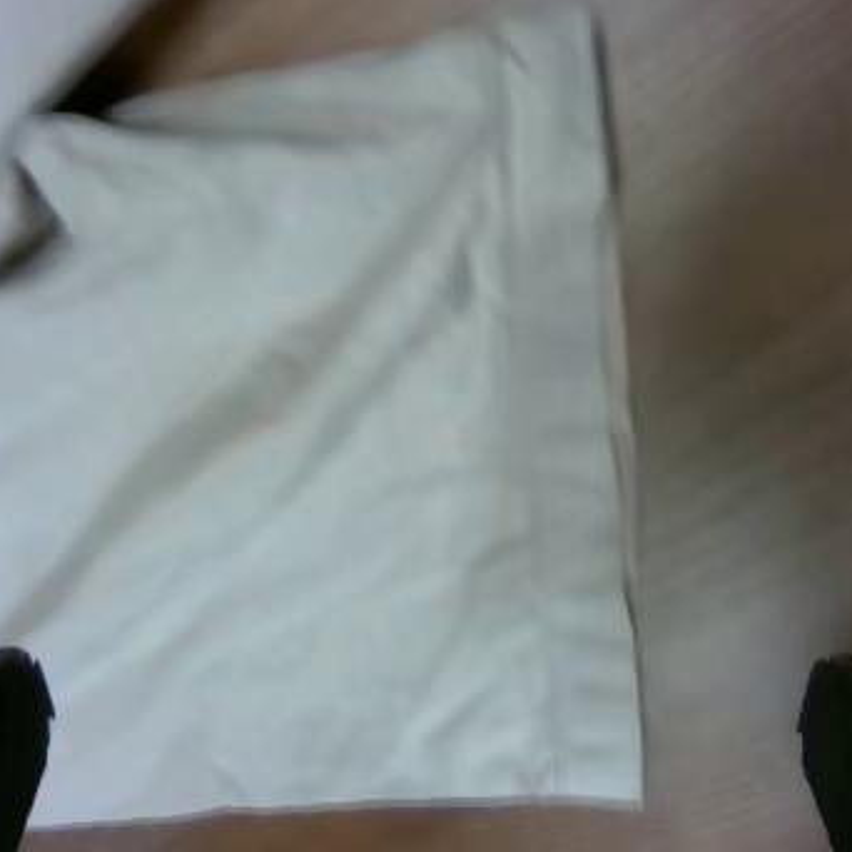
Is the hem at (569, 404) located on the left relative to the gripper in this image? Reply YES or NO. NO
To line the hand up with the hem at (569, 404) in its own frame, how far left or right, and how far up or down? 45 millimeters to the right; 36 millimeters down
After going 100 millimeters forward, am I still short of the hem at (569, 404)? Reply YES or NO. YES
